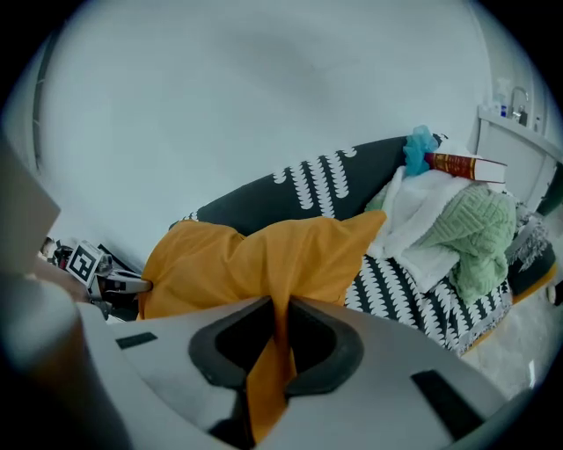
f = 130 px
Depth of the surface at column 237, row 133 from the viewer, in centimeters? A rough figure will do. 38 cm
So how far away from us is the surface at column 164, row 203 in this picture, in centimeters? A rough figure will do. 56 cm
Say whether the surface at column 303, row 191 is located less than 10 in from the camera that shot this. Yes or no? No
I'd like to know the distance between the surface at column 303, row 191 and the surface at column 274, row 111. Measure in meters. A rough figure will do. 0.27 m
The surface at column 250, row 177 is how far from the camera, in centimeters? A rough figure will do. 48 cm
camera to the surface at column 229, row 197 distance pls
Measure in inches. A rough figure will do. 19 in
